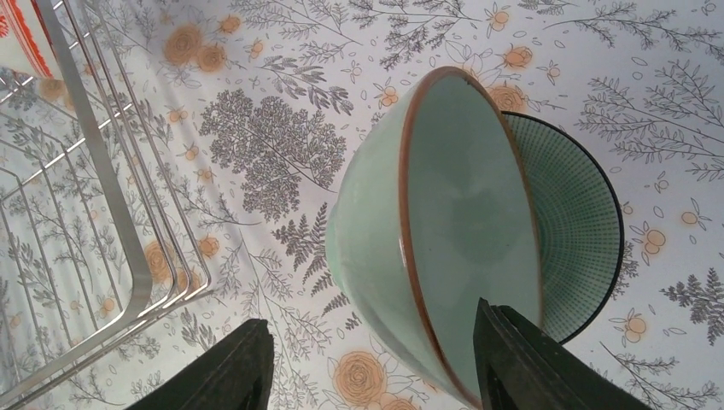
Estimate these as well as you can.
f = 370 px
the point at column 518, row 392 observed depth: 6.9 cm
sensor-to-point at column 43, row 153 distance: 40.0 cm
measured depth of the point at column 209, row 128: 35.0 cm
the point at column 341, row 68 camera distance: 32.5 cm
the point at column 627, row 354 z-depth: 23.8 cm
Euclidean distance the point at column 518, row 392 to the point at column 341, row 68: 30.5 cm
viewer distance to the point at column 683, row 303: 23.5 cm
